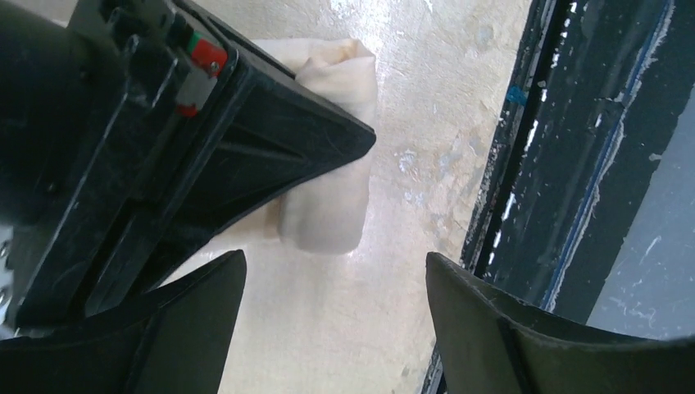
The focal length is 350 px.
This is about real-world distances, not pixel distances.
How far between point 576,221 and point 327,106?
202 mm

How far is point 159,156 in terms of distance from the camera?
0.092 m

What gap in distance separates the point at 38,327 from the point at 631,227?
33.2cm

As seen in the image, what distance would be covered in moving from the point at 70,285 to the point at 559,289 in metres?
0.284

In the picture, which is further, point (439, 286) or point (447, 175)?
point (447, 175)

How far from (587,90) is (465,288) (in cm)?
18.0

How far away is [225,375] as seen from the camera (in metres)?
0.211

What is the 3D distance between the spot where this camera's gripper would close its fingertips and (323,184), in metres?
0.044

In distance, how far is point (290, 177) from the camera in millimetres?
143

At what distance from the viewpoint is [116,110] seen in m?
0.073

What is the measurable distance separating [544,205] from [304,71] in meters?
0.179

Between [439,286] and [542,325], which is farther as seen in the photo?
[439,286]

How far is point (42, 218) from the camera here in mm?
87

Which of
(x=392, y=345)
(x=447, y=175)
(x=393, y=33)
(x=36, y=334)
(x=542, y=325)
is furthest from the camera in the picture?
(x=392, y=345)

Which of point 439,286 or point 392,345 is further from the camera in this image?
point 392,345

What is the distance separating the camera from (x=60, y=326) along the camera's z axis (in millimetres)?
98

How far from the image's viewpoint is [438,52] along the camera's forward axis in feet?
0.596

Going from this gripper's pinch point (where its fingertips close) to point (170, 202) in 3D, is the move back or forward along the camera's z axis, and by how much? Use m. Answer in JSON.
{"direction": "back", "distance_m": 0.048}

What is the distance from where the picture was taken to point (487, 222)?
22.8 centimetres

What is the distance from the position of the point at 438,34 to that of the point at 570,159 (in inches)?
4.79

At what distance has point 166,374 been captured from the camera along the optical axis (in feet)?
0.275

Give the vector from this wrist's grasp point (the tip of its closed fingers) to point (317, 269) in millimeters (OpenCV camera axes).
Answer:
(-13, 17, 57)

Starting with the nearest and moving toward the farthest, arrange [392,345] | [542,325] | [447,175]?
[542,325], [447,175], [392,345]

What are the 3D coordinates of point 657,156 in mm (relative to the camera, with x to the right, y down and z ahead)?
(209, -29, 239)

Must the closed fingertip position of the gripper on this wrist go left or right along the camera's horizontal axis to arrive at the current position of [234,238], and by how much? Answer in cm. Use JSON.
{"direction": "left", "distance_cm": 5.4}

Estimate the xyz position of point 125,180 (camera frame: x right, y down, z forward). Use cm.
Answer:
(-5.4, -0.4, 8.3)

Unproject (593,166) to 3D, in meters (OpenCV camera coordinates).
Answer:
(0.158, -0.021, 0.229)
